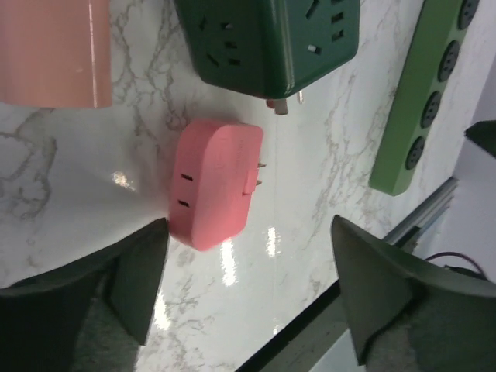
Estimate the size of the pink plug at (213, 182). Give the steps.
Physical size ~ 6.4 cm
Edge pixels: (204, 250), (223, 121)
Size in pixels = sqrt((223 - 204)**2 + (250 - 121)**2) = 130 px
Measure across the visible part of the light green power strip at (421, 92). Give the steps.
Physical size ~ 4.3 cm
Edge pixels: (398, 84), (440, 99)
Size in pixels = sqrt((440 - 398)**2 + (99 - 84)**2) = 45 px
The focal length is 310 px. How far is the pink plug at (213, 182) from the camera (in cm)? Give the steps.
Distance from the camera = focal length * physical size / size in pixels = 310 * 6.4 / 130 = 15.3 cm
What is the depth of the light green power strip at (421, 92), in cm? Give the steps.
Distance from the camera = focal length * physical size / size in pixels = 310 * 4.3 / 45 = 29.6 cm
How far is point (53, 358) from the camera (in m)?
0.066
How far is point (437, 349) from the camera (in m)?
0.066
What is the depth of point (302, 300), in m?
0.336
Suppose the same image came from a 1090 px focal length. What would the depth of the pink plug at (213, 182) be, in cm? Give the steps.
Distance from the camera = focal length * physical size / size in pixels = 1090 * 6.4 / 130 = 53.7 cm
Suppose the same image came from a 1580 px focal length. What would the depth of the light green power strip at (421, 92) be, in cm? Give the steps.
Distance from the camera = focal length * physical size / size in pixels = 1580 * 4.3 / 45 = 151.0 cm
